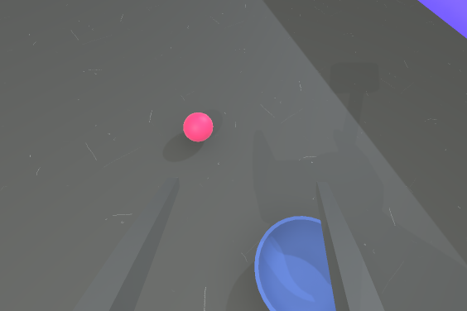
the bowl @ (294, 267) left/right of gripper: right
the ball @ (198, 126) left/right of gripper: left
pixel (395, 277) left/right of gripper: right
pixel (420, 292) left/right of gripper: right
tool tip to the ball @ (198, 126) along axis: 14.1 cm
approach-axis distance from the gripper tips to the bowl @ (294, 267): 5.0 cm
